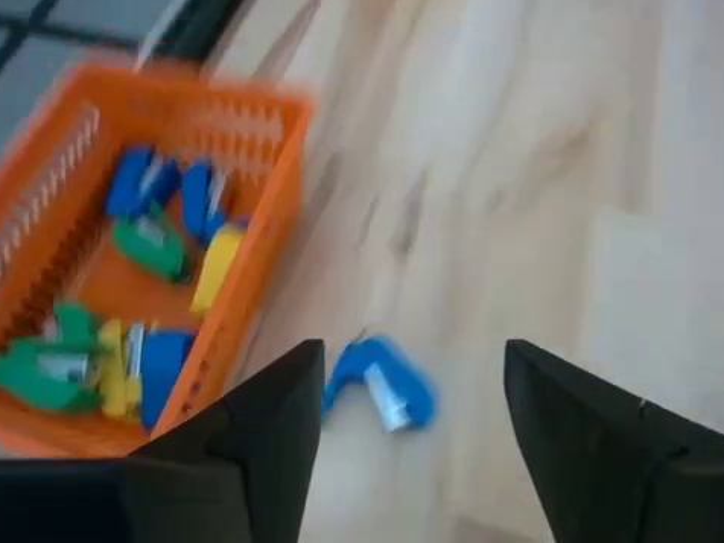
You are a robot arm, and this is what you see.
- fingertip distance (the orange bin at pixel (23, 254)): 18 centimeters
